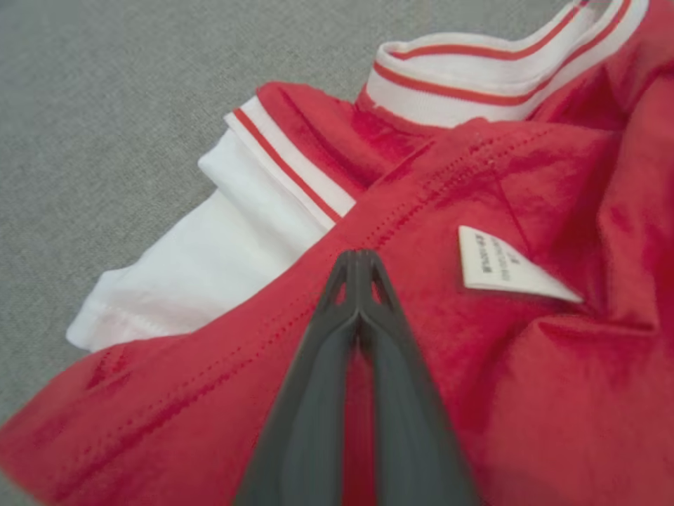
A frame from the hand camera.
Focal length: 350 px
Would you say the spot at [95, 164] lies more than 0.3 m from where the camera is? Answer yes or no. No.
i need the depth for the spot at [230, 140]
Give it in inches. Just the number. 4.9
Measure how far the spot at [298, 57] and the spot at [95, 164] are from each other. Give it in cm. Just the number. 9.9
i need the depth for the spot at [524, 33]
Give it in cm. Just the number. 16.2
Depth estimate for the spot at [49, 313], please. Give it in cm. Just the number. 12.6
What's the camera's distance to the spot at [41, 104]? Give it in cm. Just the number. 15.1
